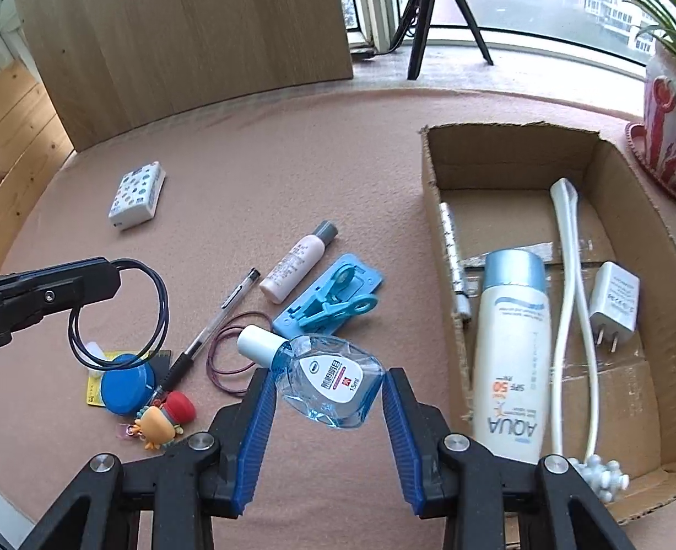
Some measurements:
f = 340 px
Find the depth of the spot at pixel (421, 532). Say it as you would aloud.
=> Fifteen centimetres
Measure the spot at pixel (134, 106) to the long white massager at (569, 315), straight line. Say it as you would aloud.
=> Sixty-two centimetres
How far back from the lens is the long white massager at (569, 315)? Say it as you would aloud.
=> Seventeen centimetres
Which of these is closer to the viewer: the white charger at (614, 305) or the pink table cloth at (271, 166)?
=> The white charger
Given the spot at pixel (255, 9) and the sunscreen bottle at (511, 354), return the one farther from the camera.
=> The spot at pixel (255, 9)
Am I right that the spot at pixel (577, 147) is closer to the camera than the spot at pixel (400, 33), or not?
=> Yes
